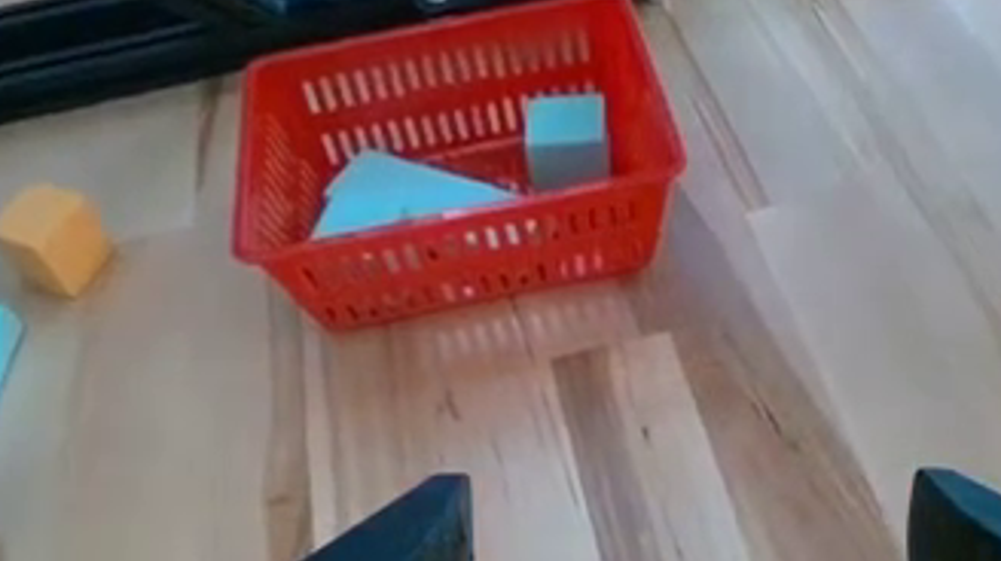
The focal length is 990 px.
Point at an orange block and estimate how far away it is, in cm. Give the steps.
Position in the image: (50, 233)
Edges: (15, 198), (92, 275)
Size in the image = √((92 − 15)² + (275 − 198)²) = 109 px
Physical size ≈ 4.2 cm
Depth = focal length × physical size / size in the image = 990 × 4.2 / 109 = 38.1 cm
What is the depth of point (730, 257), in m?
0.38
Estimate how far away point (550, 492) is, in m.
0.32
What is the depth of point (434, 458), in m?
0.34
